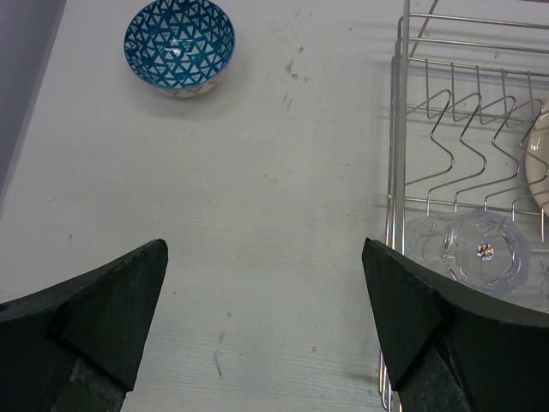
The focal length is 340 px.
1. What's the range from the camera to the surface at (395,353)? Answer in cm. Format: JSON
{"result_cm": 10.9}
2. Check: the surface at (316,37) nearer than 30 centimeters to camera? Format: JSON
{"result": false}
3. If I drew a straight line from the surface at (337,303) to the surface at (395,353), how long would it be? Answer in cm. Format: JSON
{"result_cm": 24.5}
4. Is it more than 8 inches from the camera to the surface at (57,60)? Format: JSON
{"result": true}
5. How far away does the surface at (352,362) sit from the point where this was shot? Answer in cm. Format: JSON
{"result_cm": 33.4}
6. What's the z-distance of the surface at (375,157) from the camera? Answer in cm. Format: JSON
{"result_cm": 38.3}
